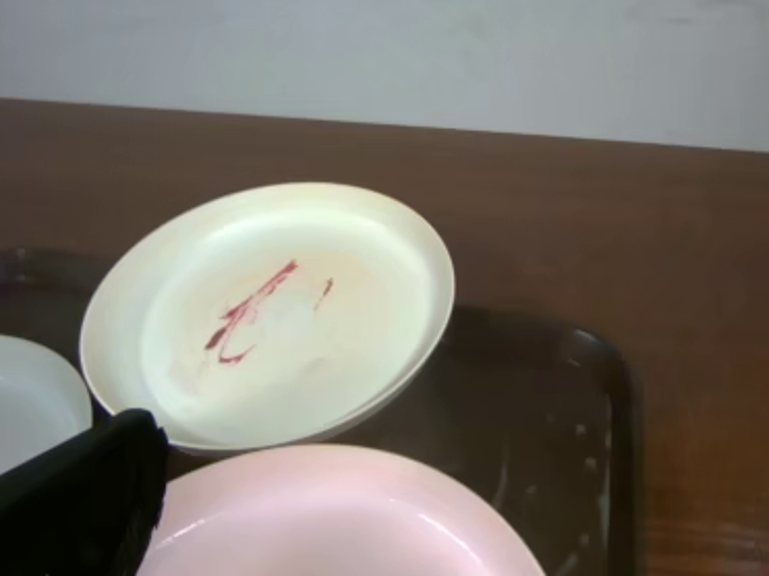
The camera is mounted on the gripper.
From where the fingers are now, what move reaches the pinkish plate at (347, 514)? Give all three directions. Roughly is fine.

Left: 5cm, down: 15cm and forward: 12cm

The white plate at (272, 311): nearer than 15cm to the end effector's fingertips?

No

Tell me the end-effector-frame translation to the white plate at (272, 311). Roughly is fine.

Left: 12cm, down: 14cm and forward: 23cm

